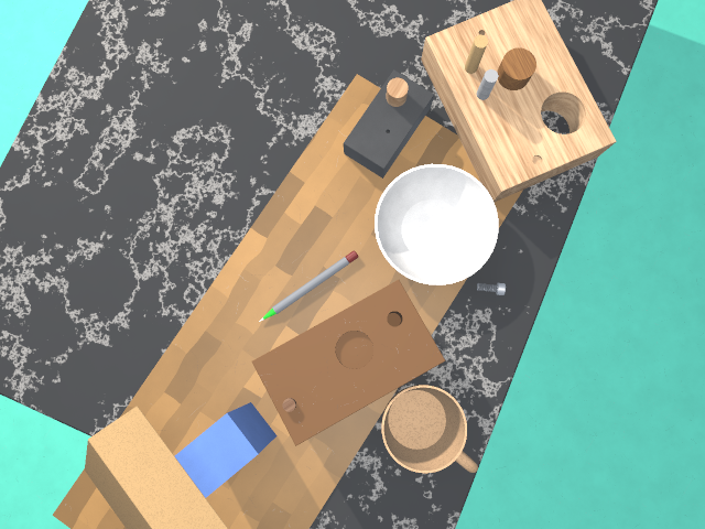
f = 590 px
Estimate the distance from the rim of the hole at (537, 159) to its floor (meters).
0.003
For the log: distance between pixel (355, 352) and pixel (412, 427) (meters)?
0.117
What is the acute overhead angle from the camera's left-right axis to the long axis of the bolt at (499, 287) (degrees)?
7
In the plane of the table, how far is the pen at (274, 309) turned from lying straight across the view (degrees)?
35
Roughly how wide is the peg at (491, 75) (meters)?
0.013
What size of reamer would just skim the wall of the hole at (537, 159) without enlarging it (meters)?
0.010
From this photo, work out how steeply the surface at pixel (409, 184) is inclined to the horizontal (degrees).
54
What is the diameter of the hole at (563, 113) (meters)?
0.045
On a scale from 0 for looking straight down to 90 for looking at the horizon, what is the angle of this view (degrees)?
9
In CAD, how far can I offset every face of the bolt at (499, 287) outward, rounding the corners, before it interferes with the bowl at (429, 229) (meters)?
0.023
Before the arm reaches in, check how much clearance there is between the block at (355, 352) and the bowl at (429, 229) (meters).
0.012
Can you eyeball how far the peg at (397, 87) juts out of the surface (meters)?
0.022
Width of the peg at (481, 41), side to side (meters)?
0.013
